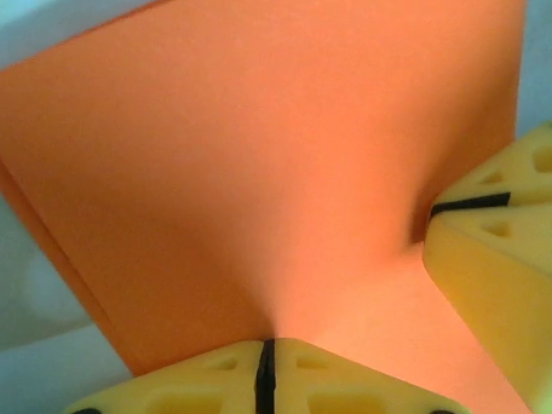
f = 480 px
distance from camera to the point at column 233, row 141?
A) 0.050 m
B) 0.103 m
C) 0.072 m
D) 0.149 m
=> C) 0.072 m
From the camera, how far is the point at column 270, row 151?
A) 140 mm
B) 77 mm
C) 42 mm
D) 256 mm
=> B) 77 mm
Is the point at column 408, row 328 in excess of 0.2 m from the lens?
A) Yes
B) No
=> B) No
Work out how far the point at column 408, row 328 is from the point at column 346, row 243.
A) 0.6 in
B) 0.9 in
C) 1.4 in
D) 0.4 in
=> C) 1.4 in
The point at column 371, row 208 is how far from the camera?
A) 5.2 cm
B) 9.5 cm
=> B) 9.5 cm
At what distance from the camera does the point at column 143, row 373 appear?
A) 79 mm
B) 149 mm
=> A) 79 mm
